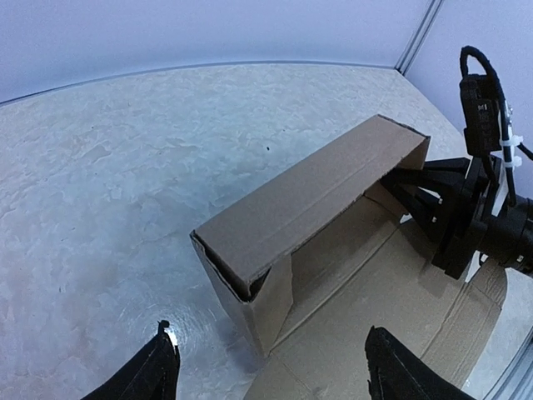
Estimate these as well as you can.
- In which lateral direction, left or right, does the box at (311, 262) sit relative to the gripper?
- Right
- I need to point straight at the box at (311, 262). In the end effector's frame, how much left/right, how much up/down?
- Right by 0.036 m; down by 0.061 m
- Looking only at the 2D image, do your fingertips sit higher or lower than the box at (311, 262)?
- Lower
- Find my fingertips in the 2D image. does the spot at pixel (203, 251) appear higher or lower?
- Higher
